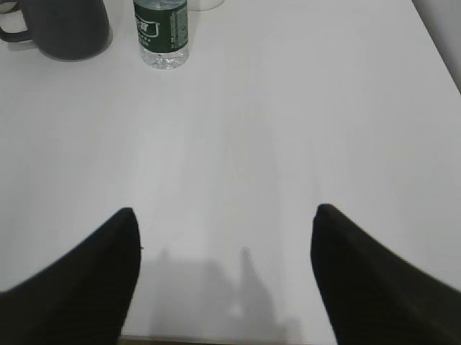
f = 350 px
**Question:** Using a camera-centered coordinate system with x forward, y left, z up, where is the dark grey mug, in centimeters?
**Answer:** (37.4, 17.4, 13.6)

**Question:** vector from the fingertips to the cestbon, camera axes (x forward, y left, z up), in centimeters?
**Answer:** (24.8, 7.3, 15.7)

